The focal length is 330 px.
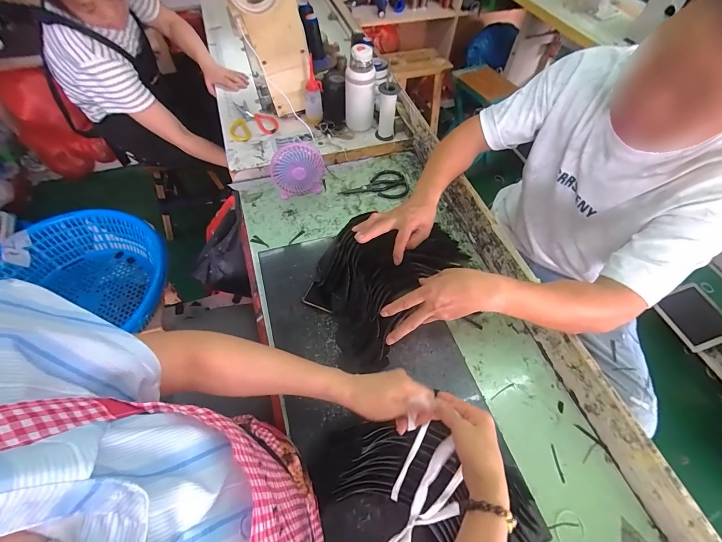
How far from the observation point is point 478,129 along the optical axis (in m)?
0.759

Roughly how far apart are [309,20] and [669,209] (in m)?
0.956

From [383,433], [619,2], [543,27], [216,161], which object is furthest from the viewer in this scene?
[543,27]

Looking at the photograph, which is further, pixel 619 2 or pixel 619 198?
pixel 619 2

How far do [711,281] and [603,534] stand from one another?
5.729 feet

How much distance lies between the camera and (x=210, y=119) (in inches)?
47.92

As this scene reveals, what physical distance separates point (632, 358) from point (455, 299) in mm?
559

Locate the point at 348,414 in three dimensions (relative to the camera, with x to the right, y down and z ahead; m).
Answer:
(-0.021, 0.246, 0.558)

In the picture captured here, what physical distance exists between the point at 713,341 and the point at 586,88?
137.9cm

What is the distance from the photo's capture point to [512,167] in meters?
1.892

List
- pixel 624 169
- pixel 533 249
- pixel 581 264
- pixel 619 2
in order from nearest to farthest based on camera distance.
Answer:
pixel 624 169
pixel 581 264
pixel 533 249
pixel 619 2

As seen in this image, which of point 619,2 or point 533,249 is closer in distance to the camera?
point 533,249

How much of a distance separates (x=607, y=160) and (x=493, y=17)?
6.400ft

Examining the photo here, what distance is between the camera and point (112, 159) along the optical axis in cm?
180.5

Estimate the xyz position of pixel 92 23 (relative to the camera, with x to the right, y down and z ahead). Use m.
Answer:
(-0.697, -0.641, 0.845)

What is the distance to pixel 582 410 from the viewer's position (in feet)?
1.945

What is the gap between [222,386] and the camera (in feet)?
1.279

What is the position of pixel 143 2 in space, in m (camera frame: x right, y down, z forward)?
(-0.669, -0.825, 1.002)

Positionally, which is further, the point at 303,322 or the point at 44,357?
the point at 303,322

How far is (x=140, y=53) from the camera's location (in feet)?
3.412

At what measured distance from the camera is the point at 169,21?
1144 mm

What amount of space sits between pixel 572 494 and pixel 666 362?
4.338 ft

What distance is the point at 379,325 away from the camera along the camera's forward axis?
1.953ft
